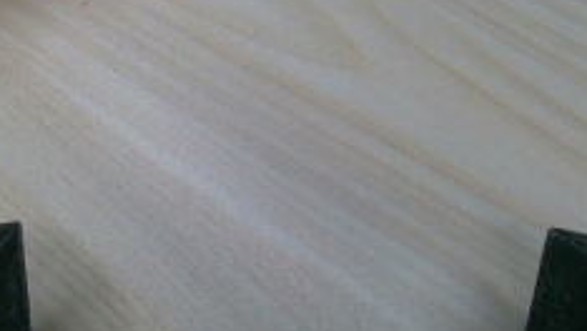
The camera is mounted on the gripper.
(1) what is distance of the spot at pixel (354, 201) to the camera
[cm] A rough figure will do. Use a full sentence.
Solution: The spot at pixel (354, 201) has a depth from the camera of 11 cm.
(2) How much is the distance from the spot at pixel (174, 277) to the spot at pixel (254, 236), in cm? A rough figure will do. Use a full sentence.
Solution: A string stretched from the spot at pixel (174, 277) to the spot at pixel (254, 236) would measure 2 cm.
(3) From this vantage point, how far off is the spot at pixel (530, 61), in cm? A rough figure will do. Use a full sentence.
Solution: Relative to the camera, the spot at pixel (530, 61) sits at a depth of 14 cm.
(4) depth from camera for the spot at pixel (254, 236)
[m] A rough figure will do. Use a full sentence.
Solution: The distance from the camera to the spot at pixel (254, 236) is 0.11 m.
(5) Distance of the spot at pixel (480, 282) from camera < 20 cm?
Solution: yes
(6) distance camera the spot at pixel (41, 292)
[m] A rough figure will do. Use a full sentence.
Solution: The z-distance from the camera to the spot at pixel (41, 292) is 0.10 m.
